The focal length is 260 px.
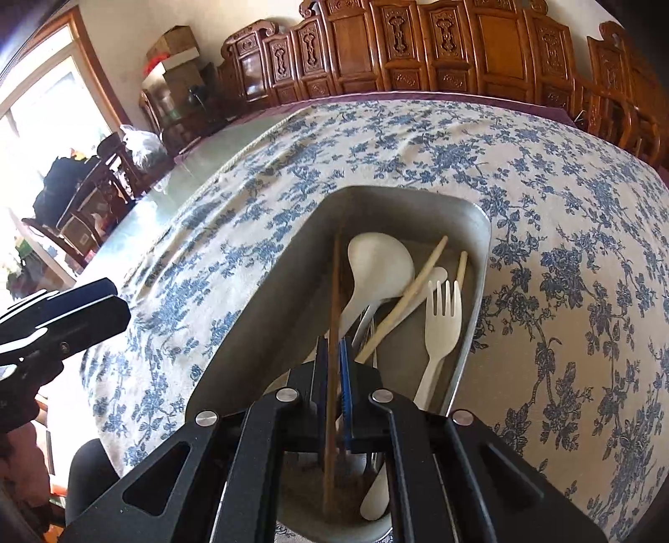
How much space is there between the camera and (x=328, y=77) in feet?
3.388

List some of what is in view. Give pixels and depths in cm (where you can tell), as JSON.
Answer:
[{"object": "dark brown chopstick", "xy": [335, 293]}, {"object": "white spoon", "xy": [379, 267], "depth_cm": 16.2}, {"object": "white fork", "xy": [441, 322], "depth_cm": 15.0}, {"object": "grey metal tray", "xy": [477, 288]}]

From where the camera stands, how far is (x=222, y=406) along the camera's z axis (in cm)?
13.5

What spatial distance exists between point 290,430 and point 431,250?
0.565 ft

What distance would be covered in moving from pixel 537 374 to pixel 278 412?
0.159 meters

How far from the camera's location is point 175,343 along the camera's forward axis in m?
0.215

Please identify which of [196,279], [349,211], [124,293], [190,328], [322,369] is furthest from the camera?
[124,293]

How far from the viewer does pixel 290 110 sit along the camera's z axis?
1070 millimetres

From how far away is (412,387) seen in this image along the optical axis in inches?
5.64

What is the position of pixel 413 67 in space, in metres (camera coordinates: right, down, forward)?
(0.361, -0.961, 0.809)

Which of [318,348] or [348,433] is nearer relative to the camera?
[348,433]

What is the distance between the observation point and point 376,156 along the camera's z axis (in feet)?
1.045

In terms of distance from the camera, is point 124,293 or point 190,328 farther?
point 124,293

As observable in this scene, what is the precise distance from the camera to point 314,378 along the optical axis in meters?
0.091

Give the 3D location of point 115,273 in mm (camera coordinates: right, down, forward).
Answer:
(-420, -17, 365)

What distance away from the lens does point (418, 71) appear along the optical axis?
81.5 centimetres

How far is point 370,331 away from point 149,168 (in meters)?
1.830

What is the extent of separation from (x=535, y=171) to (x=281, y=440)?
1.213ft
